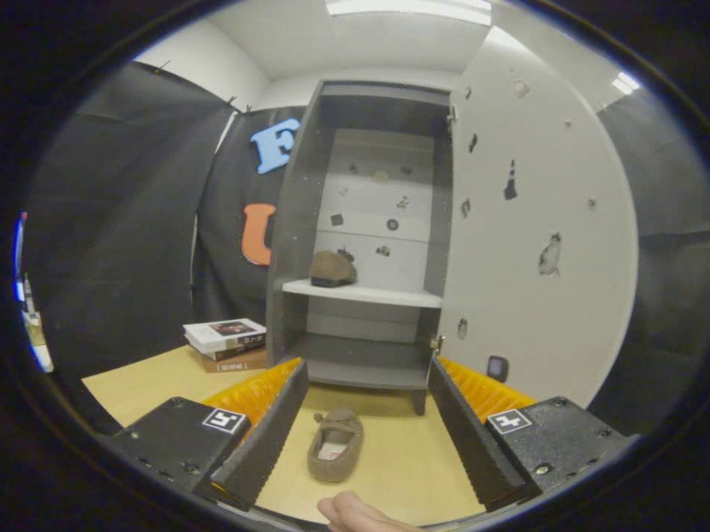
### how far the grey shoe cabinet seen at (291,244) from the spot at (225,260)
607 mm

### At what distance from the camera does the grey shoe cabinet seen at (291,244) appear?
528 mm

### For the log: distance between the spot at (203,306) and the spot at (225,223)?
464 mm

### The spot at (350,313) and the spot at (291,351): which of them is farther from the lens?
the spot at (350,313)

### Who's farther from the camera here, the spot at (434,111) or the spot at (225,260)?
the spot at (225,260)

